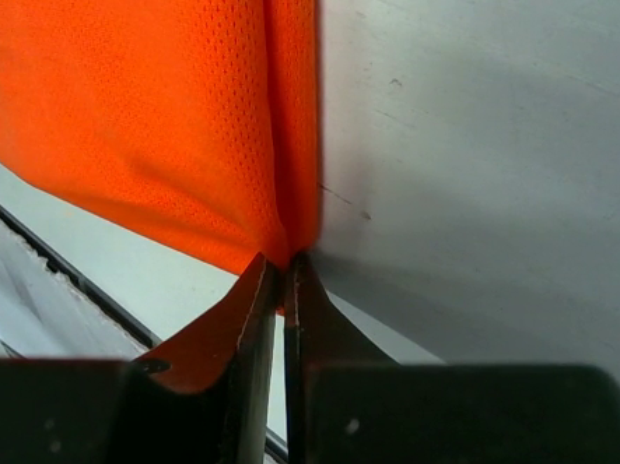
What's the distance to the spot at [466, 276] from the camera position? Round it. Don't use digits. Eleven centimetres
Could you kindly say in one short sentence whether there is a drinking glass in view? No, there is no drinking glass in view.
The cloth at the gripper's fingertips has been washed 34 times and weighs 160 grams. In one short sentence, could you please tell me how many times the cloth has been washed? The cloth has been washed 34 times.
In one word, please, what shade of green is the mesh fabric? Orange
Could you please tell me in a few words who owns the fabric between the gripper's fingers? Can't tell from the photo.
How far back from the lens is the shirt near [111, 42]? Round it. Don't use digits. Twelve centimetres
